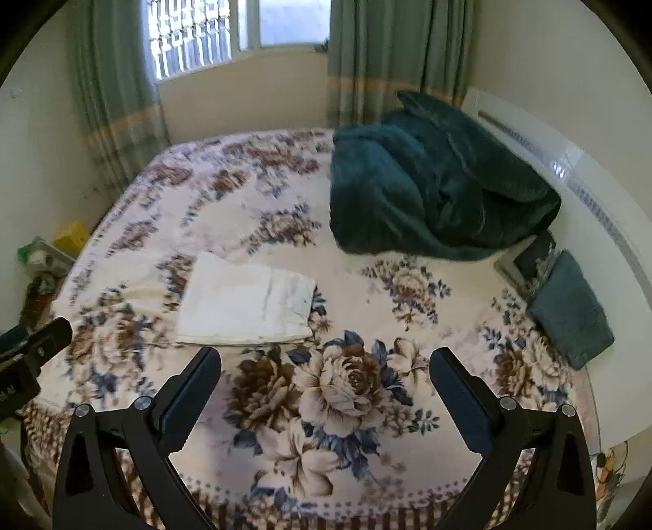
Work out which of the spot at <306, 112> and the spot at <351, 77> is closer to the camera.
Depth-wise, of the spot at <306, 112> and the spot at <351, 77>, the nearer is the spot at <351, 77>.
How far is the spot at <474, 85> beyond the spot at <323, 485> as seen from the camera?
Relative to the camera, the spot at <474, 85> is deeper than the spot at <323, 485> by 552 mm.
Distance of the spot at <184, 102> relative to the spot at <210, 120>?
The direct distance between the spot at <210, 120> and the spot at <184, 102> works out to 197 mm.
Next, the distance between the spot at <323, 485> and the spot at <474, 85>.
The segment joining the spot at <323, 485> and the spot at <474, 85> has a length of 1505 mm.
Estimate how far from the lens the spot at <210, 120> is.
From where the picture was taken, the spot at <210, 120> is about 1055 mm away.
In this picture, how far from the camera is the spot at <184, 102>?
In this image, the depth of the spot at <184, 102> is roughly 952 mm.
